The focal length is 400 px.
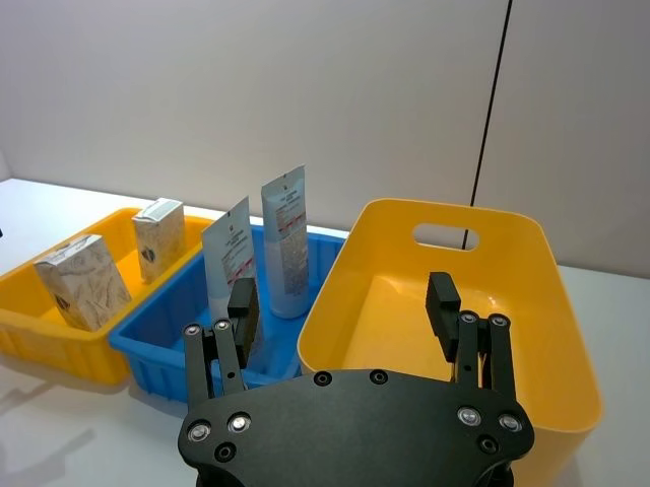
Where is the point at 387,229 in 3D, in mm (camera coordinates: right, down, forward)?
(78, -15, 515)

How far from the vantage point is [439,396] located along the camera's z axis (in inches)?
4.54

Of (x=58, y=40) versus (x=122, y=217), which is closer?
(x=122, y=217)

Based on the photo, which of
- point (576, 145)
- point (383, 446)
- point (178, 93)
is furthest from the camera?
point (178, 93)

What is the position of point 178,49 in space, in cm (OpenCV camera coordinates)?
(-22.5, -29.2, 60.0)

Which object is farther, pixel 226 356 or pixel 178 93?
pixel 178 93

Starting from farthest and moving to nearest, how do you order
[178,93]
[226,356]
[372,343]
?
[178,93] > [372,343] > [226,356]

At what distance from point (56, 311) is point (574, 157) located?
67.8cm

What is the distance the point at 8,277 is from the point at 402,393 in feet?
1.553

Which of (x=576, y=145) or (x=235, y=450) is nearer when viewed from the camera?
(x=235, y=450)

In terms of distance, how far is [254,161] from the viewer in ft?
2.177

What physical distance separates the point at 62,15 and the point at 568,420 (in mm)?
838

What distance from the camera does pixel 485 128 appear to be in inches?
21.22

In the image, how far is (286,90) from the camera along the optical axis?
1.925 ft

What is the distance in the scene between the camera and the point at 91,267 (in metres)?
0.400

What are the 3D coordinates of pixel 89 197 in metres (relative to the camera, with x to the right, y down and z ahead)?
(-0.457, -0.086, 0.764)

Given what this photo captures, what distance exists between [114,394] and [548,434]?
0.370 meters

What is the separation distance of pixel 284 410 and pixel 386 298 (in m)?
0.406

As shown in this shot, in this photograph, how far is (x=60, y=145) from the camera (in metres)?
0.762

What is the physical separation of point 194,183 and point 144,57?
21.4 cm

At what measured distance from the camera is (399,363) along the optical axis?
0.420 meters

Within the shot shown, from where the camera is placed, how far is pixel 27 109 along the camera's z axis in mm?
739

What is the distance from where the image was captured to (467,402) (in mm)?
113
